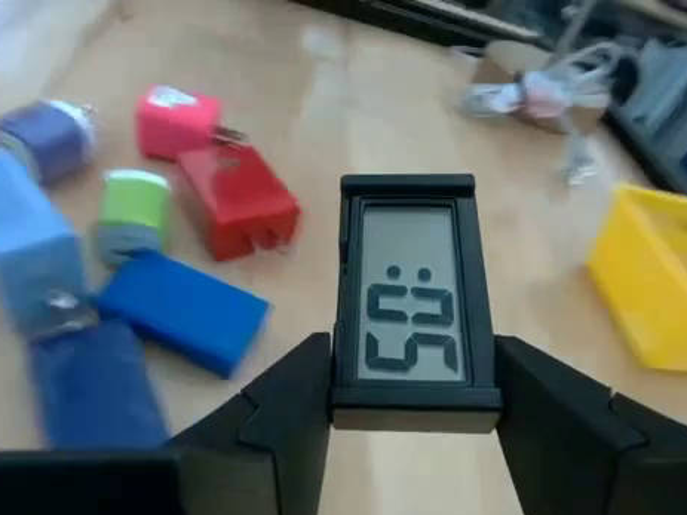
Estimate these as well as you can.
[request] To give the black rectangular clock more sideways clearance from the red block at pixel x=245, y=207, which way should the black rectangular clock be slid in the image, left or right?
[reply] Right
[request] A person facing toward the camera: which side of the black rectangular clock is the red block at pixel x=245, y=207 on for them, left or right?
[reply] Right
[request] Sorting the red block at pixel x=245, y=207 and the black rectangular clock by pixel row counted from the top, largest first, which ends up first in the list: the red block at pixel x=245, y=207 or the black rectangular clock?
[reply] The black rectangular clock
[request] If the camera focused exactly on the red block at pixel x=245, y=207, would the black rectangular clock be blurred because it lies in front of the focus or behind the focus?
[reply] In front of the focus
